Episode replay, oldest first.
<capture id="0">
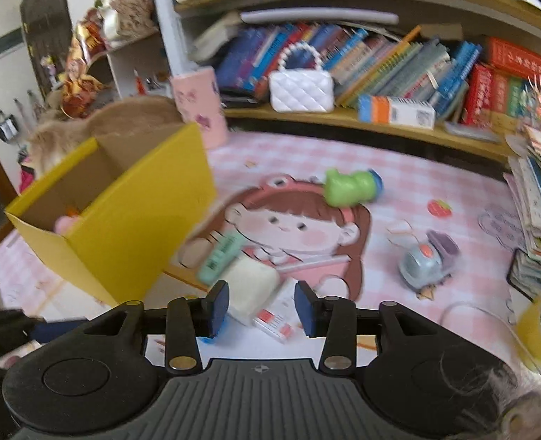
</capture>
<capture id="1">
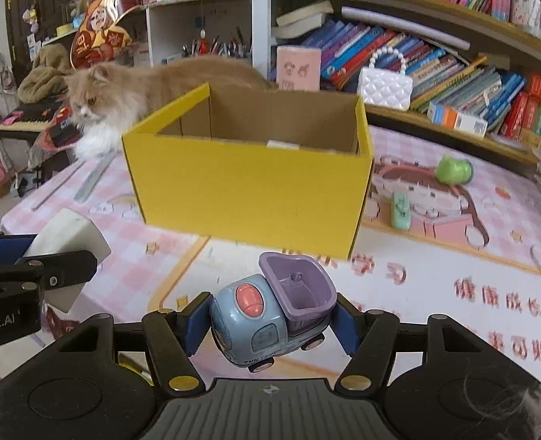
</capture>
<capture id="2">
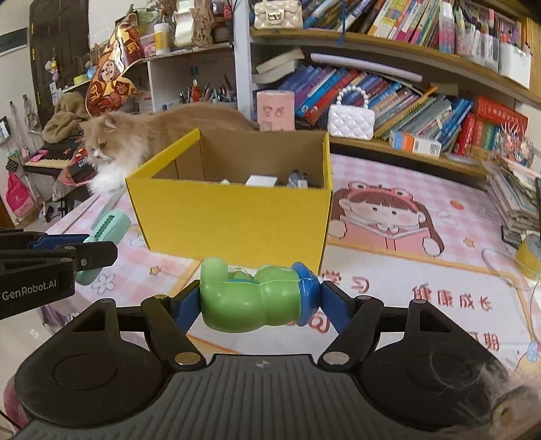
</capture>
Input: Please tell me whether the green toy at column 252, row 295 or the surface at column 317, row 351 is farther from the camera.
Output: the surface at column 317, row 351
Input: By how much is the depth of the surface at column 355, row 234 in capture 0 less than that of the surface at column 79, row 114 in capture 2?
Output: 63.9 centimetres
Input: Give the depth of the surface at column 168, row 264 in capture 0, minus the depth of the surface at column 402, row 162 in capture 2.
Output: -32.2 centimetres
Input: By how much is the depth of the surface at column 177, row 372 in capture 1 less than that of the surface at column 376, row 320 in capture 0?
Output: 2.3 centimetres
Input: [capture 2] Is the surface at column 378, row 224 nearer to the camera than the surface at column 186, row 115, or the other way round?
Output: the surface at column 378, row 224
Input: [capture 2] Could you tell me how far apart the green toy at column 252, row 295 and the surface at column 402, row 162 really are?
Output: 66.3 centimetres
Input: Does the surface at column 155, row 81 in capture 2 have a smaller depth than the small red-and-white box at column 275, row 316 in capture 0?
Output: no
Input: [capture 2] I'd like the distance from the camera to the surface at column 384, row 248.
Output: 33.4 centimetres
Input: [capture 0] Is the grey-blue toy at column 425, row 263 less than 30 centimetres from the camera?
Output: yes
